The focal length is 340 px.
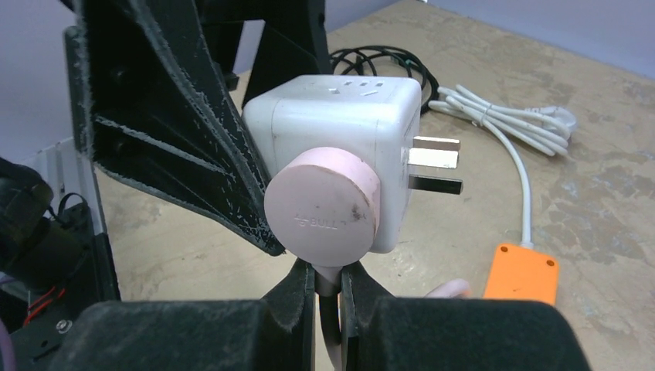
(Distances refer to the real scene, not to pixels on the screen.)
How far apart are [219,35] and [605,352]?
1.141ft

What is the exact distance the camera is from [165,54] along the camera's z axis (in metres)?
0.094

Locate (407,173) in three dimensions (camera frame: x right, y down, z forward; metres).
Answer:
(0.026, -0.006, 0.119)

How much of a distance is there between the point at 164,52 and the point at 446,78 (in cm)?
50.4

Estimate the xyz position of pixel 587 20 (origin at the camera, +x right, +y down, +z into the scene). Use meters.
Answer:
(0.389, -0.260, 0.507)

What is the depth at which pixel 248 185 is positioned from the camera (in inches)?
4.50

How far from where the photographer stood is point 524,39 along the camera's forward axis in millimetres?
561

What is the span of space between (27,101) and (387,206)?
66.0 cm

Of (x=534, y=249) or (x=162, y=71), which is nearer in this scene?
(x=162, y=71)

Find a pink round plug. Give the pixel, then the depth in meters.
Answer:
(323, 205), 0.098 meters

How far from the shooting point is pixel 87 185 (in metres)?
0.491

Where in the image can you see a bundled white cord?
(502, 115)

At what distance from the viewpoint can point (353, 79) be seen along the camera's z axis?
12.6 centimetres

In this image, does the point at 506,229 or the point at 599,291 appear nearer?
the point at 599,291

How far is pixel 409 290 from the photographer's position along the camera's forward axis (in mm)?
315

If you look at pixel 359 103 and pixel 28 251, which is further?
pixel 28 251

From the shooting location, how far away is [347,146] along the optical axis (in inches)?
4.08

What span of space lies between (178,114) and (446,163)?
0.313ft

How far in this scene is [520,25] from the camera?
59.4 cm
